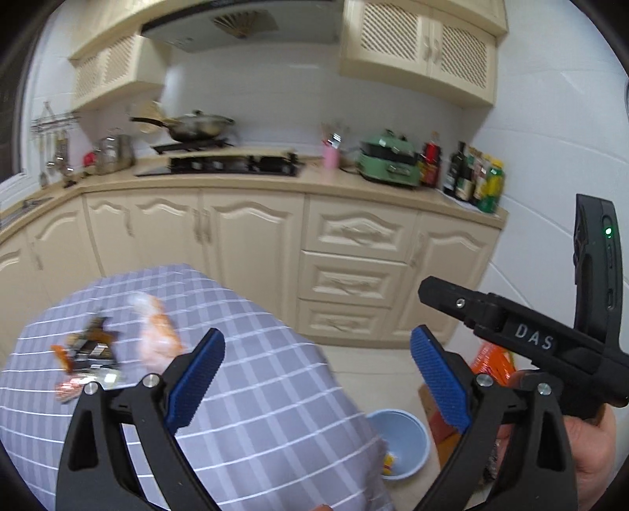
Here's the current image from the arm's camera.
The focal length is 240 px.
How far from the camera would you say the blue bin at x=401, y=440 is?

645 mm

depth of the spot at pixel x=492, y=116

768 mm

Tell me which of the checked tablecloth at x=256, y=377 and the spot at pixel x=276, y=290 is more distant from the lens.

the spot at pixel x=276, y=290

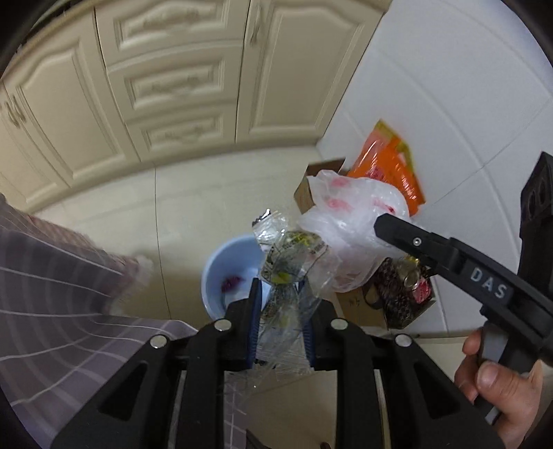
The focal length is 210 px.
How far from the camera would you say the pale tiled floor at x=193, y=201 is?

788 mm

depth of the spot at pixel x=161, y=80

435 mm

